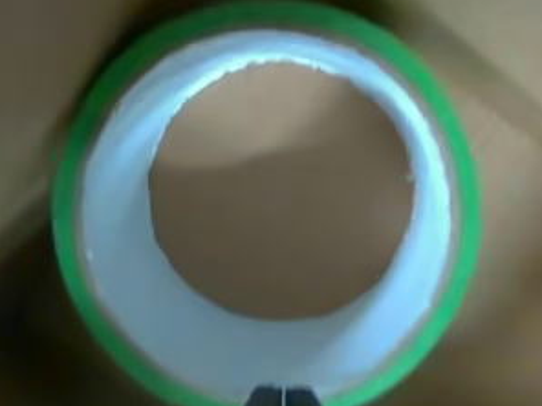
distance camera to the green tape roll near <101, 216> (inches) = 5.4
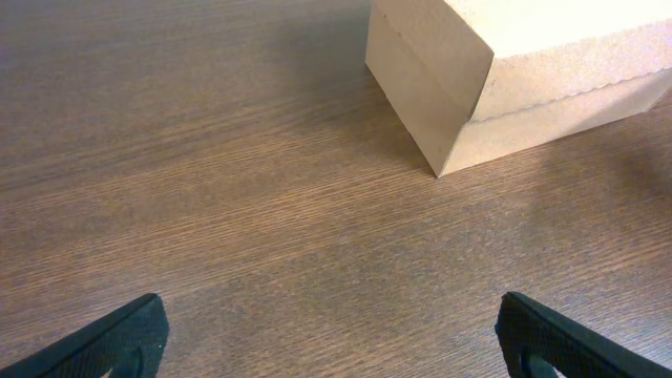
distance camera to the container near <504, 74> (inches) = 6.4
